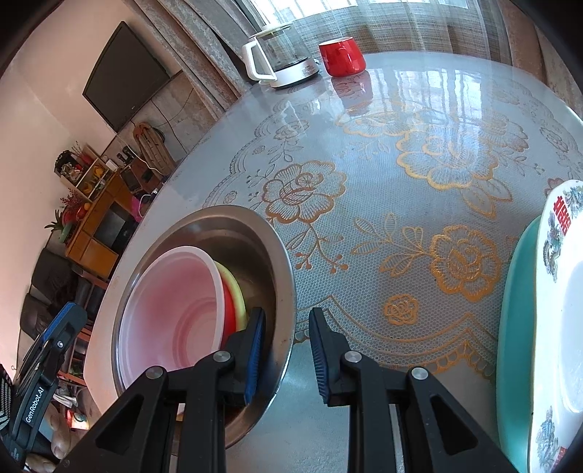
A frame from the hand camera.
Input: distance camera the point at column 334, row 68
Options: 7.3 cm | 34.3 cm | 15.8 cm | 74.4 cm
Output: 34.3 cm
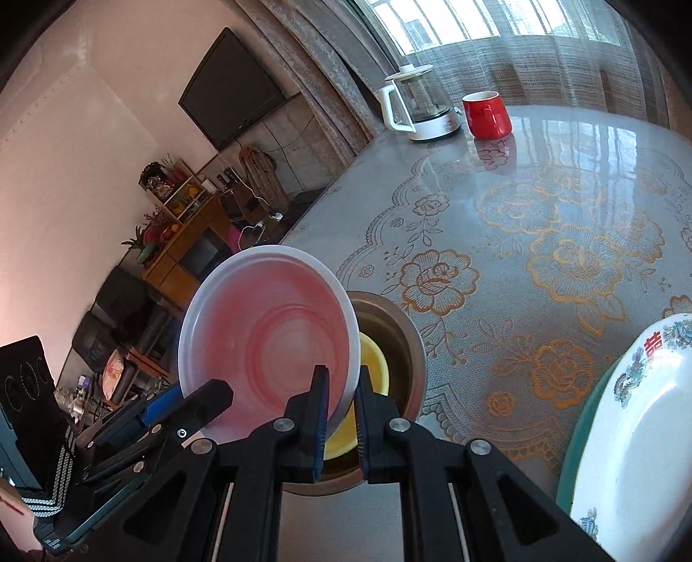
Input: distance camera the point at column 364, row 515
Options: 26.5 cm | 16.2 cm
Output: 16.2 cm
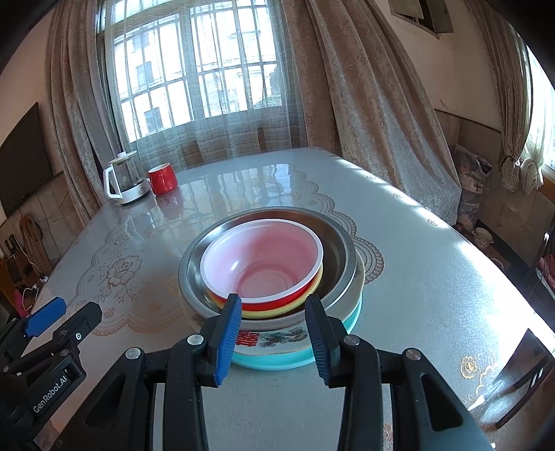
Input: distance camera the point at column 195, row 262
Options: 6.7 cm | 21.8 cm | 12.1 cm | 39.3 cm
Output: 21.8 cm
